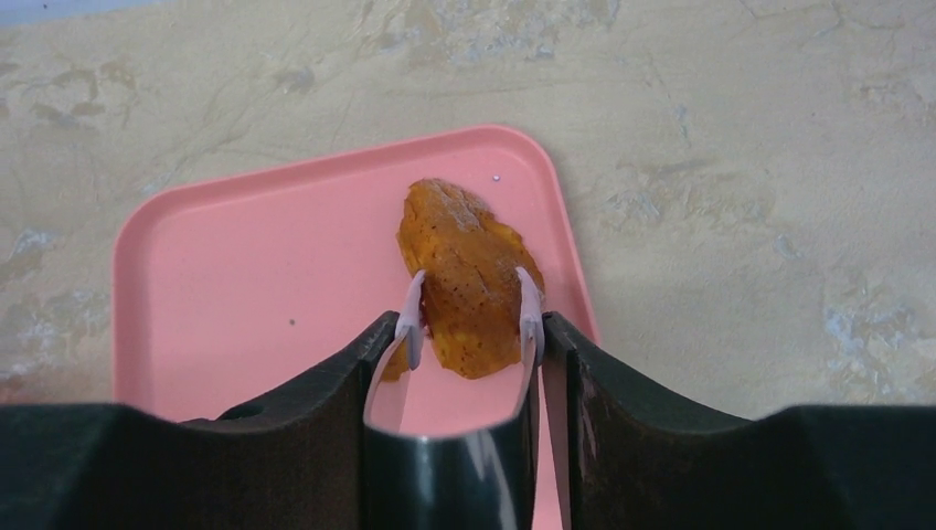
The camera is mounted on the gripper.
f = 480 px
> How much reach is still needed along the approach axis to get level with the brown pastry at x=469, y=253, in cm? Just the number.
4.0
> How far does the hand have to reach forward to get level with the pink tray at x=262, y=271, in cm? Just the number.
6.7
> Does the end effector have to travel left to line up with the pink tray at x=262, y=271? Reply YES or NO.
YES
